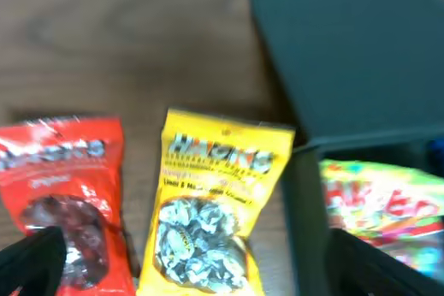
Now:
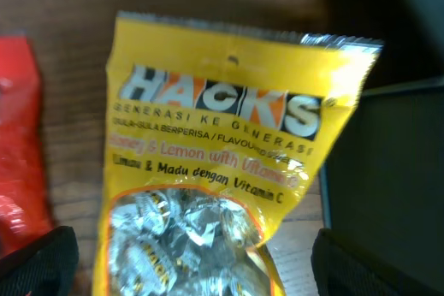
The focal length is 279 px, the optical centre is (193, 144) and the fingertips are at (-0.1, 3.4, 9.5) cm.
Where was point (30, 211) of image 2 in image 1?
[114, 211]
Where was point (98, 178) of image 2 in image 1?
[150, 196]
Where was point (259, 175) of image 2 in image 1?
[239, 191]
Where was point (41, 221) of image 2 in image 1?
[118, 218]
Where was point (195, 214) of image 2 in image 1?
[206, 213]
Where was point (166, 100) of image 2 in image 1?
[192, 152]
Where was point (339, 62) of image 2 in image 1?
[278, 135]
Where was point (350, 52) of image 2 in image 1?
[282, 130]
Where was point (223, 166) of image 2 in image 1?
[220, 186]
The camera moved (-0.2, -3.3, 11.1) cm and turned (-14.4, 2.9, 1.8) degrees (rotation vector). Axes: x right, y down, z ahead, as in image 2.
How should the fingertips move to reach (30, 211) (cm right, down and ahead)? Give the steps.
In image 1: (114, 211)
Lens distortion: small
With the camera's turn undone = (114, 211) rotated by (14.4, -2.9, -1.8) degrees = (102, 143)
Parallax in x = 102 - 30 = 72 px
Pixels from centre = 102 - 193 = -91 px
Depth = (focal length · move right - pixels from centre · move ahead) / parallax = (279 · (-0.2) - (-91) · 11.1) / 72 = (-55.8 - (-1010.1)) / 72 = 954.3 / 72 = 13.3 cm
Right of the camera = (x - centre x) · depth / focal length = (30 - 193) · 13.3 / 279 = -7.8 cm
Down from the camera = (y - centre y) · depth / focal length = (211 - 144) · 13.3 / 279 = 3.2 cm
From the fingertips = (right, down, depth) - fingertips = (-7.8, 3.2, 13.3) - (-0.1, 3.4, 9.5) = (-7.7, -0.2, 3.8) cm
Between the fingers? no
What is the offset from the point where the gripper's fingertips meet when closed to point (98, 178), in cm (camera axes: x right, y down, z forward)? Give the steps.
In image 1: (150, 196)
Lens distortion: small
With the camera's turn undone = (150, 196) rotated by (14.4, -2.9, -1.8) degrees = (137, 127)
Parallax in y = 127 - 178 = -51 px
Pixels from centre = 127 - 144 = -17 px
Depth = (focal length · move down - pixels from centre · move ahead) / parallax = (279 · (-3.3) - (-17) · 11.1) / (-51) = (-920.7 - (-188.7)) / (-51) = -732 / (-51) = 14.4 cm
Right of the camera = (x - centre x) · depth / focal length = (98 - 193) · 14.4 / 279 = -4.9 cm
Down from the camera = (y - centre y) · depth / focal length = (178 - 144) · 14.4 / 279 = 1.8 cm
From the fingertips = (right, down, depth) - fingertips = (-4.9, 1.8, 14.4) - (-0.1, 3.4, 9.5) = (-4.8, -1.6, 4.9) cm
Between the fingers? no
